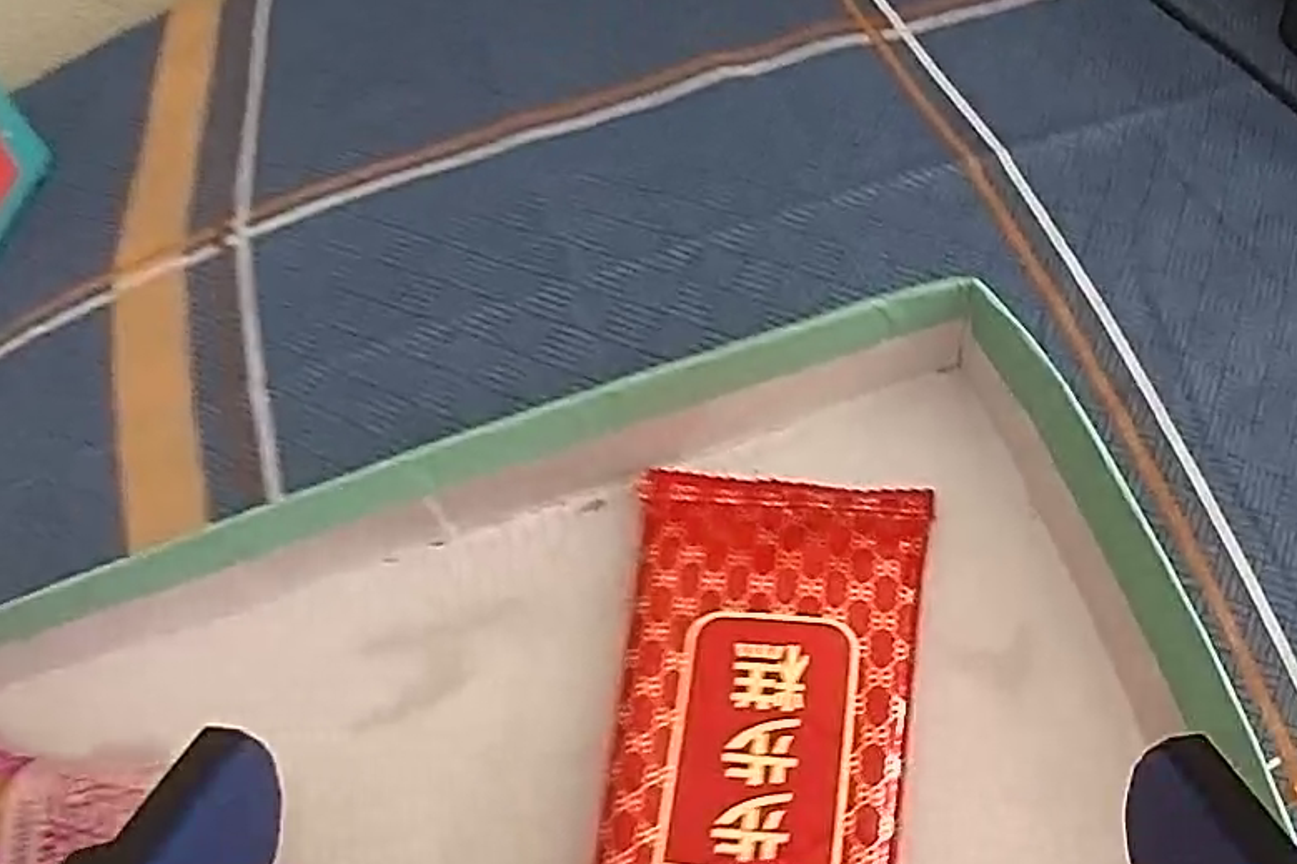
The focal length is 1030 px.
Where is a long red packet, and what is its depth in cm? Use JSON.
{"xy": [745, 853], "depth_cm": 17.0}
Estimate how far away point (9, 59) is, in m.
0.360
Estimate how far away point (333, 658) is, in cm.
21.1
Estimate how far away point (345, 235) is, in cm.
26.7
